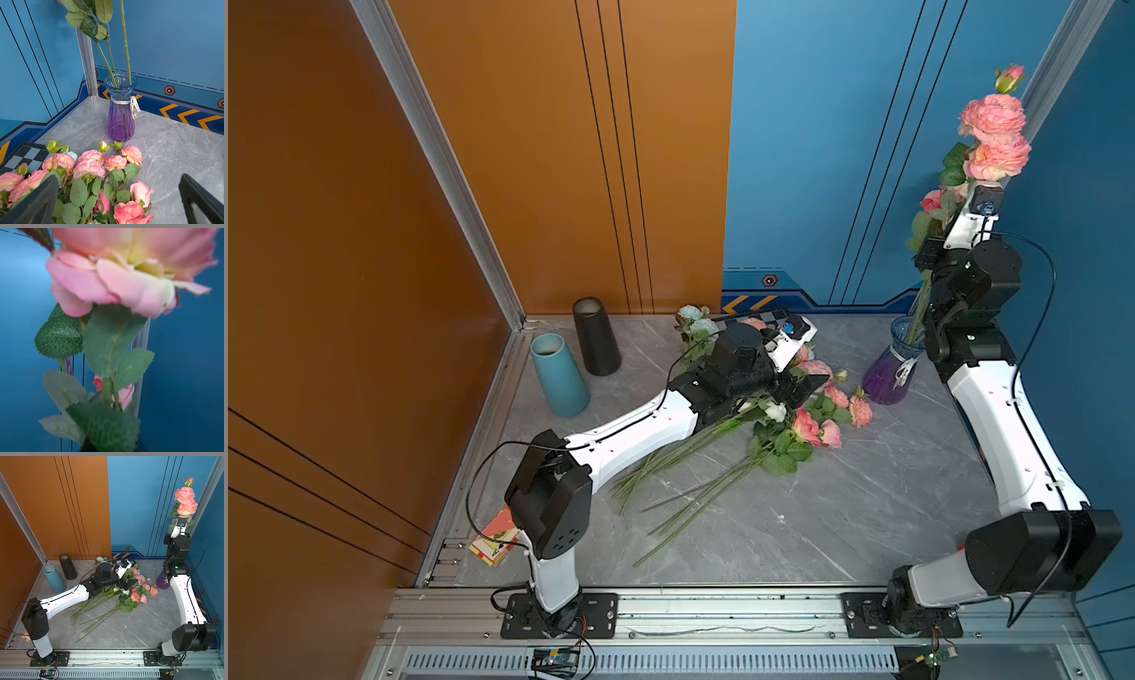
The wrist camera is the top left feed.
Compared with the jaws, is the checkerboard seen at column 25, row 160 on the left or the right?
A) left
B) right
A

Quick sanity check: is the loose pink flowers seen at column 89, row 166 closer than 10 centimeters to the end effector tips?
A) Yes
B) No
B

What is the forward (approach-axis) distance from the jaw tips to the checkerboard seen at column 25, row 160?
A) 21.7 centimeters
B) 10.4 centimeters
A

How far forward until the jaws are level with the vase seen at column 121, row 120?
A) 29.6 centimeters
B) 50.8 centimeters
A

